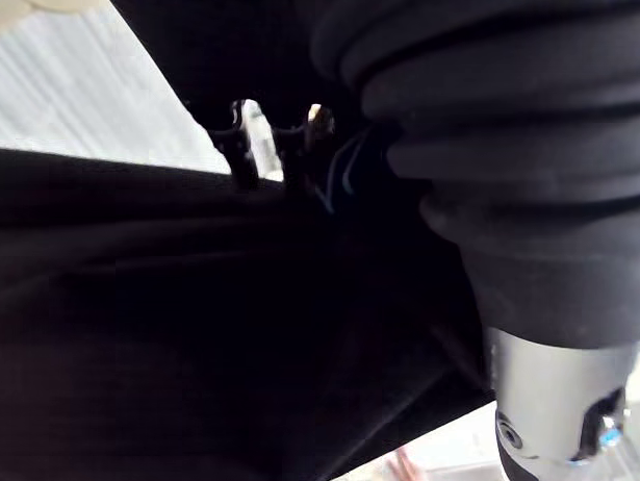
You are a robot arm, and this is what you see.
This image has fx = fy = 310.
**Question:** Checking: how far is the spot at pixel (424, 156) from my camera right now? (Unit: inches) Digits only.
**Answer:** 2.4

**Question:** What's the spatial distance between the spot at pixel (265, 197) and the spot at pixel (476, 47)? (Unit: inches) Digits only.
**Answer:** 2.9

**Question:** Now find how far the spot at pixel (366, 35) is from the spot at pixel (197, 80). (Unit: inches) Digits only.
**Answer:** 1.4

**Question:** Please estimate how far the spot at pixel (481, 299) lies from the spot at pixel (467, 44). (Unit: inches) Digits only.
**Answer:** 2.1

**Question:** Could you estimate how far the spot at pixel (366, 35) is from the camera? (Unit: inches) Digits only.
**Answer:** 1.9

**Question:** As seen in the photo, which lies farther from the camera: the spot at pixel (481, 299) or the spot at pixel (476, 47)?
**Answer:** spot at pixel (481, 299)

